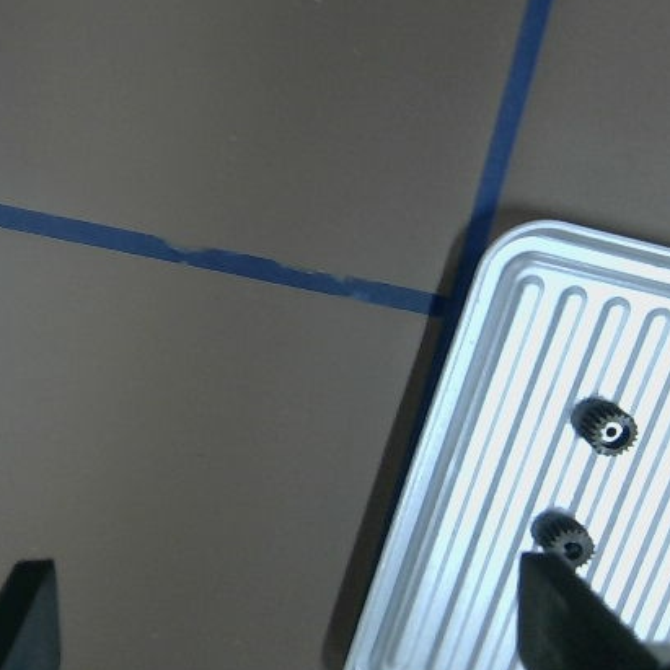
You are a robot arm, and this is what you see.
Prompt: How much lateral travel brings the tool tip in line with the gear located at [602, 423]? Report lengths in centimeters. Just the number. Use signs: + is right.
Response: 15.3

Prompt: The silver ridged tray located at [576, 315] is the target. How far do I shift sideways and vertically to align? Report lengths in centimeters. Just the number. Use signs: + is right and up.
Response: [14.1, 3.1]

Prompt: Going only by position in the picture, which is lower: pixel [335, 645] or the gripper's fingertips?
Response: pixel [335, 645]

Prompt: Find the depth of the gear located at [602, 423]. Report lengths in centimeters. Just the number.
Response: 33.5

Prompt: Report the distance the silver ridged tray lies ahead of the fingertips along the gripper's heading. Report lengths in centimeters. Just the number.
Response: 17.9

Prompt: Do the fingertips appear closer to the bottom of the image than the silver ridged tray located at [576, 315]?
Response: yes

